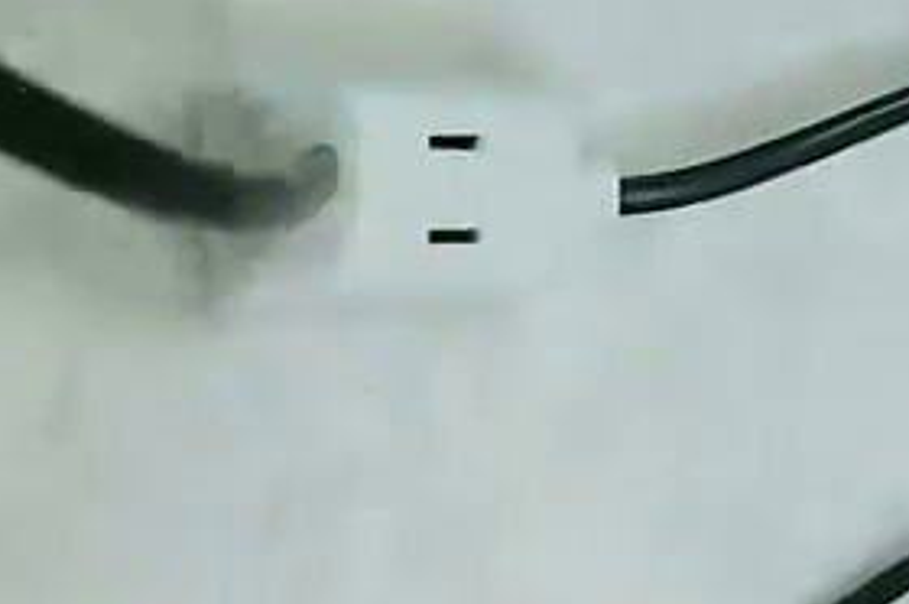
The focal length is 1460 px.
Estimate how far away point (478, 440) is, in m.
0.211
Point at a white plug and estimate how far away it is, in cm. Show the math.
Position in the image: (475, 193)
Opposite edges: (406, 84), (412, 295)
Apparent size = √((412 − 406)² + (295 − 84)²) = 211 px
Real size ≈ 2.8 cm
Distance = focal length × real size / apparent size = 1460 × 2.8 / 211 = 19.4 cm
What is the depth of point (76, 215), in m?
0.198
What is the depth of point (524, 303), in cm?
20.9
